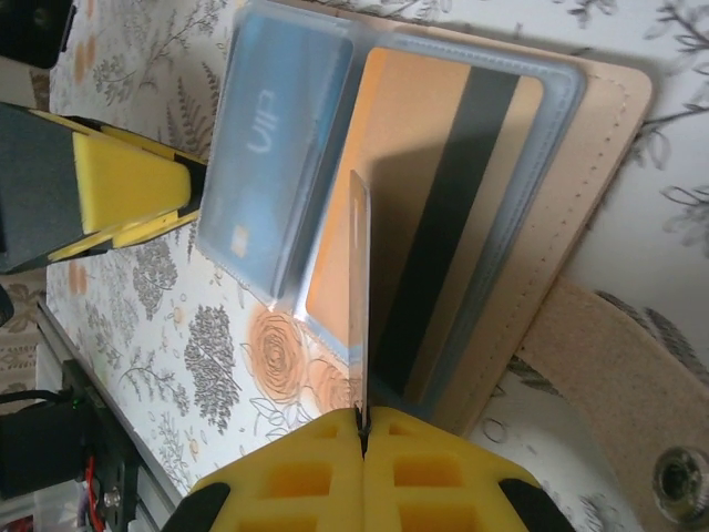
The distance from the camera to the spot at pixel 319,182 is 13 cm.
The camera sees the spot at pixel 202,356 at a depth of 22 cm.
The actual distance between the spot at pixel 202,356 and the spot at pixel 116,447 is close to 14 cm.
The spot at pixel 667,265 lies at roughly 8 cm from the camera.
